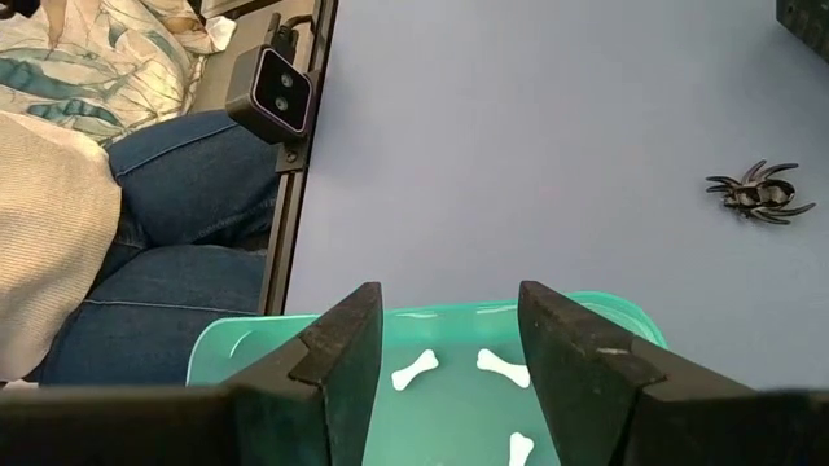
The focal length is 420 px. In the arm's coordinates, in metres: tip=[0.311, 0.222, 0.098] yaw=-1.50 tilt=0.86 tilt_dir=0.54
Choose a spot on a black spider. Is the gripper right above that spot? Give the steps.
Black spider: pixel (758, 196)
Where the gripper would land: (538, 346)
Error right in the picture ≈ 0.094 m
Error up in the picture ≈ 0.053 m
Picture right, in the arm's axes = (cos(yaw), sin(yaw)) = (cos(-1.50), sin(-1.50)) = (0.071, -0.997)
Picture up, in the arm's axes = (-sin(yaw), cos(yaw)) = (0.997, 0.071)
Move = error right × picture right + error up × picture up = 0.094 × (0.071, -0.997) + 0.053 × (0.997, 0.071) = (0.060, -0.090) m
Goal = tip + move = (0.311, 0.222) + (0.060, -0.090) = (0.371, 0.132) m
Length of the move = √(0.060² + (-0.090)²) = 0.108 m
Lined up (within 0.02 m)? 0.108 ≥ 0.02, so no
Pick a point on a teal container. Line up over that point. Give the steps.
Teal container: pixel (444, 422)
Where the gripper would land: (538, 346)
Error right in the picture ≈ -0.046 m
Error up in the picture ≈ -0.033 m
Picture right, in the arm's axes = (cos(yaw), sin(yaw)) = (cos(-1.50), sin(-1.50)) = (0.071, -0.997)
Picture up, in the arm's axes = (-sin(yaw), cos(yaw)) = (0.997, 0.071)
Move = error right × picture right + error up × picture up = -0.046 × (0.071, -0.997) + (-0.033) × (0.997, 0.071) = (-0.036, 0.044) m
Goal = tip + move = (0.311, 0.222) + (-0.036, 0.044) = (0.275, 0.266) m
Length of the move = √((-0.036)² + 0.044²) = 0.057 m
Lined up before moving (within 0.02 m)? 0.057 ≥ 0.02, so no
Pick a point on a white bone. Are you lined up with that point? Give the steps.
White bone: pixel (424, 363)
Where the gripper would land: (538, 346)
Error right in the picture ≈ -0.055 m
Error up in the picture ≈ -0.005 m
Picture right, in the arm's axes = (cos(yaw), sin(yaw)) = (cos(-1.50), sin(-1.50)) = (0.071, -0.997)
Picture up, in the arm's axes = (-sin(yaw), cos(yaw)) = (0.997, 0.071)
Move = error right × picture right + error up × picture up = -0.055 × (0.071, -0.997) + (-0.005) × (0.997, 0.071) = (-0.009, 0.054) m
Goal = tip + move = (0.311, 0.222) + (-0.009, 0.054) = (0.302, 0.276) m
Length of the move = √((-0.009)² + 0.054²) = 0.055 m
Lined up (within 0.02 m)? 0.055 ≥ 0.02, so no
